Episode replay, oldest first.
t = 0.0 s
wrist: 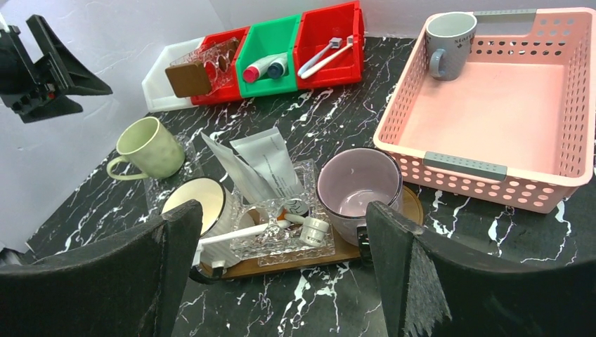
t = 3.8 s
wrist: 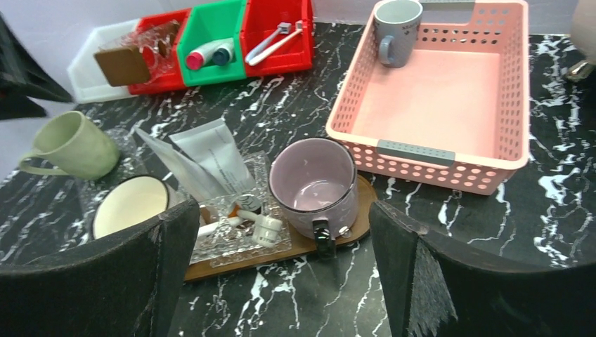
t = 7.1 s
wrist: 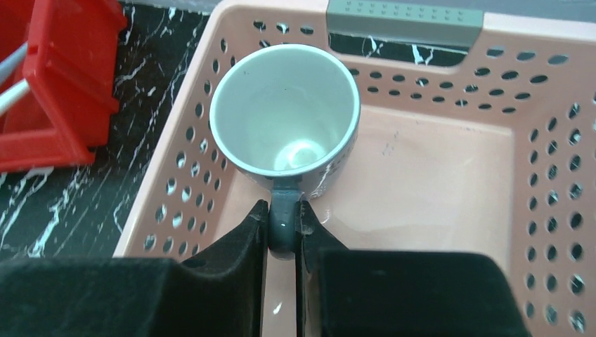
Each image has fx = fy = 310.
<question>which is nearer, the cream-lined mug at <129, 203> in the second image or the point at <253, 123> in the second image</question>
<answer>The cream-lined mug at <129, 203> in the second image</answer>
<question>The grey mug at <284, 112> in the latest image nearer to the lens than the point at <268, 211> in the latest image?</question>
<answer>No</answer>
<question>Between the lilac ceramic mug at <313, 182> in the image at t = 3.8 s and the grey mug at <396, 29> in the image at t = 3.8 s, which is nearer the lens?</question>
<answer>The lilac ceramic mug</answer>
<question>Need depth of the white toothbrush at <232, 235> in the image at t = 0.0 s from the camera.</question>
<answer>About 31.6 cm</answer>
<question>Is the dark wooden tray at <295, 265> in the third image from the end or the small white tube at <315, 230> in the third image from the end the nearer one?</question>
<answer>The small white tube</answer>
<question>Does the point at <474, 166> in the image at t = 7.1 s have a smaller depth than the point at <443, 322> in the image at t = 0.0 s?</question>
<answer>No</answer>
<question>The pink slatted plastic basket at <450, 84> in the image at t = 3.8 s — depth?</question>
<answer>About 47.0 cm</answer>
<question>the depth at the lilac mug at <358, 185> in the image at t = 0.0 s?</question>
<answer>About 37.9 cm</answer>
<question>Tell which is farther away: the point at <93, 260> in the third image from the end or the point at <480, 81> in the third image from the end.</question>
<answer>The point at <480, 81> in the third image from the end</answer>
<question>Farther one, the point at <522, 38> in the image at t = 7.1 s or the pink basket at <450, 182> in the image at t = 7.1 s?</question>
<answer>The pink basket at <450, 182> in the image at t = 7.1 s</answer>
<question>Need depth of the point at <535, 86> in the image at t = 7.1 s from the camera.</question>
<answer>About 17.2 cm</answer>
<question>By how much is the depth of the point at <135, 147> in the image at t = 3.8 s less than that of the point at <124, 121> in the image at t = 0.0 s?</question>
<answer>17.3 cm</answer>
